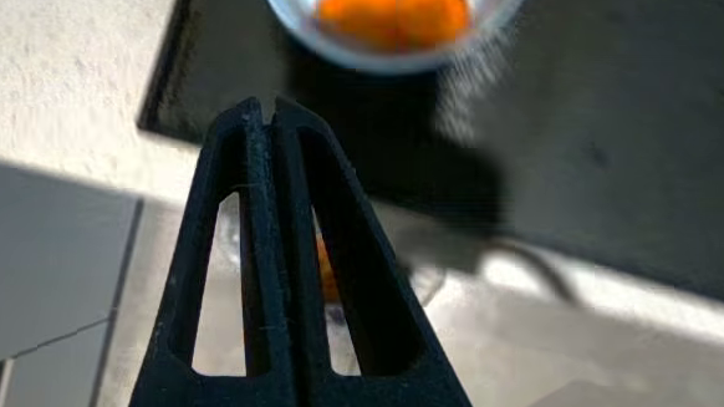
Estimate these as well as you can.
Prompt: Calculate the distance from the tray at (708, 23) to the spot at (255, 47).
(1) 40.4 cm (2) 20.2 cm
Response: (2)

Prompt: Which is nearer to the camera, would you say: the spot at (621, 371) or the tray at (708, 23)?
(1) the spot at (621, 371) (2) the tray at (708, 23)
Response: (2)

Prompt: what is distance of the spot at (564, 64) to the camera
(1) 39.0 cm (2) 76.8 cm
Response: (1)

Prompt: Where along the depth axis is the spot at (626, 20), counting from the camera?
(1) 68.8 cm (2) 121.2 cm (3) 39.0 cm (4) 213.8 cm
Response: (3)

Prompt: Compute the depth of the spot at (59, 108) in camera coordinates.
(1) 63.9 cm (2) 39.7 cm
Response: (2)

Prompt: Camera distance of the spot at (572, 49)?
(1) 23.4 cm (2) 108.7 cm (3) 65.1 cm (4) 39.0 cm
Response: (4)

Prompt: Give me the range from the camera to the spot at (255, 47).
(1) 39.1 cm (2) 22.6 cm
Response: (1)

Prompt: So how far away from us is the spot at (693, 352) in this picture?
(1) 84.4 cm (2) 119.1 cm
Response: (2)

